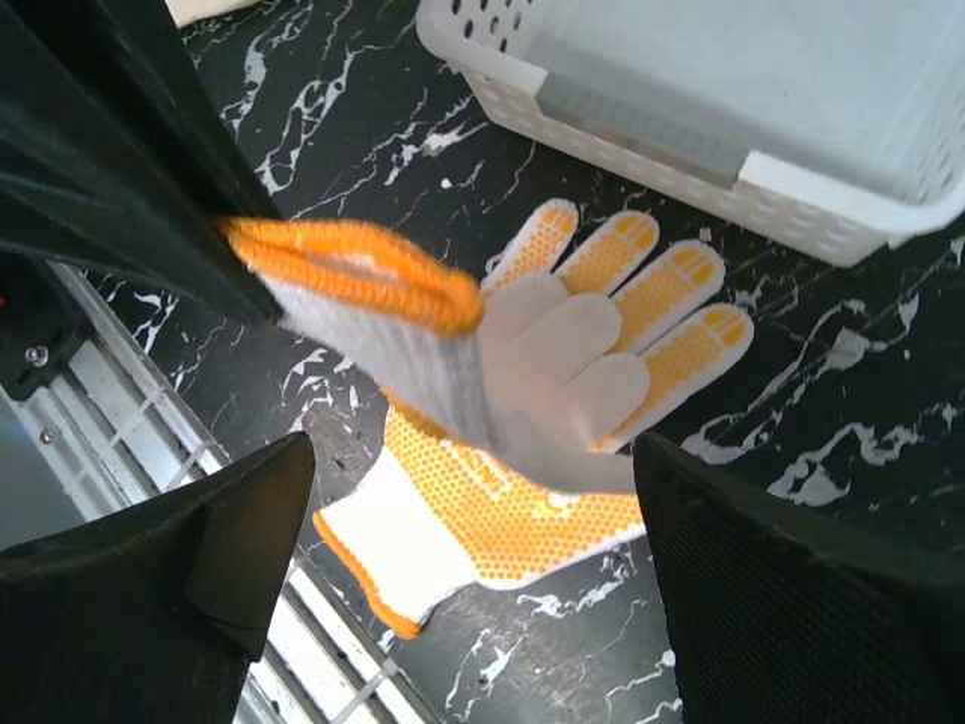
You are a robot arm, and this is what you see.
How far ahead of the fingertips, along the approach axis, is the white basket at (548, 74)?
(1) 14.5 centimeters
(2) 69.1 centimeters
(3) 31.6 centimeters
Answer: (1) 14.5 centimeters
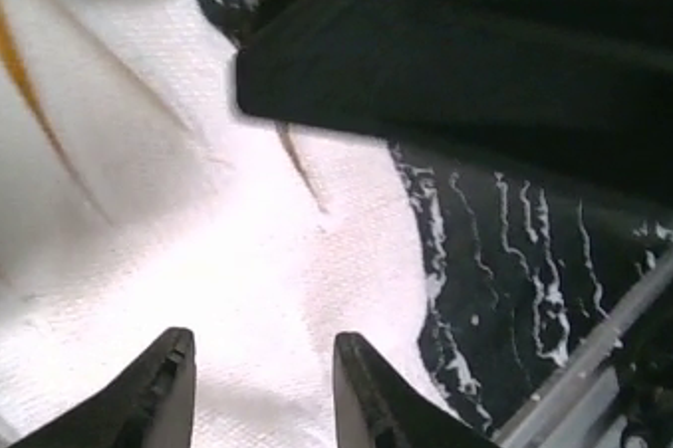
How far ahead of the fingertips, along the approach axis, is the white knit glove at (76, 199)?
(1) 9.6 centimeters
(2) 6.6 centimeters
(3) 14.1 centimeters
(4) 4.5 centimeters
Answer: (4) 4.5 centimeters
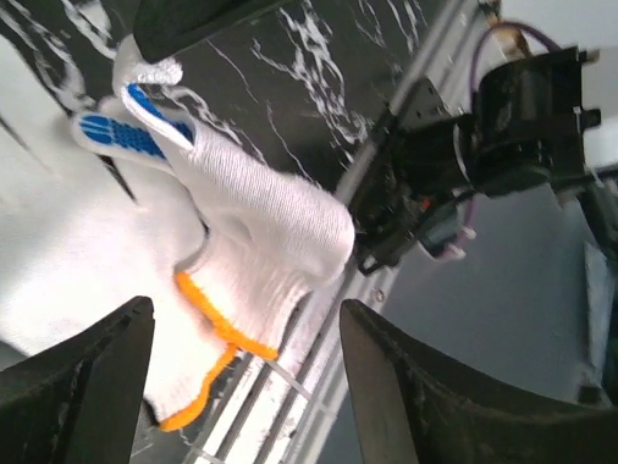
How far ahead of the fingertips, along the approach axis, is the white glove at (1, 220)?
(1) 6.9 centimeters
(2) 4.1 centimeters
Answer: (1) 6.9 centimeters
